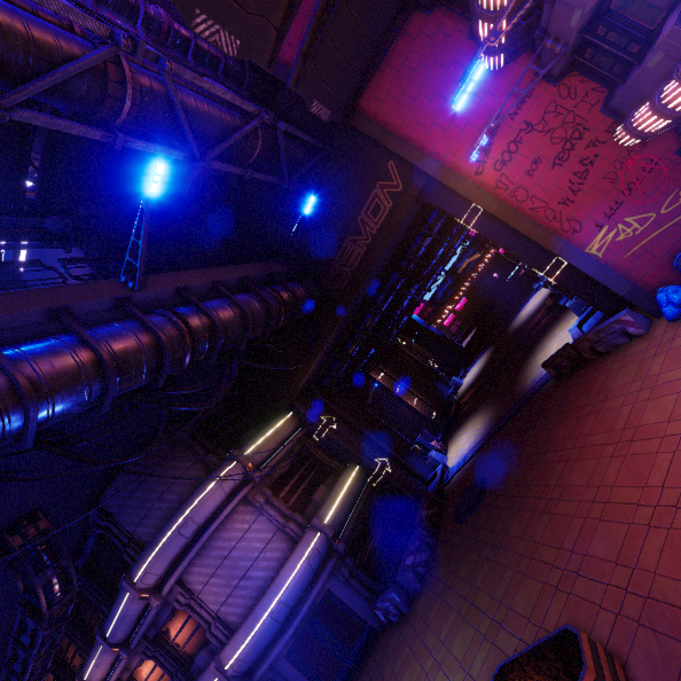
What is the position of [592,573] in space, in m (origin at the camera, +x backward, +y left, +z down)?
(-7.53, -5.25, 4.86)

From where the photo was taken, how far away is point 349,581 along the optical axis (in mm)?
15309

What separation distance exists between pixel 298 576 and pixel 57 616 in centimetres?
831

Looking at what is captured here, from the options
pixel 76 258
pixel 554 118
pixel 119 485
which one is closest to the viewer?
pixel 76 258

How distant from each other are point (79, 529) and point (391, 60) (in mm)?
22720

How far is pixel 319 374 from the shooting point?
886 inches

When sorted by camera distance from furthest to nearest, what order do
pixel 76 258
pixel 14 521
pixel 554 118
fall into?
pixel 14 521, pixel 554 118, pixel 76 258

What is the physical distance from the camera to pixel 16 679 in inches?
587

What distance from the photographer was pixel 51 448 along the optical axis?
7455 mm

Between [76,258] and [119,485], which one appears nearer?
[76,258]

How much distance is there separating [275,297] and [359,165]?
6.94m

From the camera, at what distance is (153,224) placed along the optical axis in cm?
2089

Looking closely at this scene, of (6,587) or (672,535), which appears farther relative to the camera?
(6,587)

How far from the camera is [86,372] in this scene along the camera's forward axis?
767 centimetres

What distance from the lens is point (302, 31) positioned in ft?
44.2

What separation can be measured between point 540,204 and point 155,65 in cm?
1230

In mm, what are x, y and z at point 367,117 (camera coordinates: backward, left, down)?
(-13223, -987, -8050)

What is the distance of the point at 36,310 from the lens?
762 cm

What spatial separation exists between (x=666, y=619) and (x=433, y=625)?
777 cm

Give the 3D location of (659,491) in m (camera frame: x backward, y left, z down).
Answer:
(-7.36, -6.54, 3.08)

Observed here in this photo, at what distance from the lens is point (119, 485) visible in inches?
612

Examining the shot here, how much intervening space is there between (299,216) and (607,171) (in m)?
11.1

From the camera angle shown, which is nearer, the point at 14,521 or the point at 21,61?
the point at 21,61
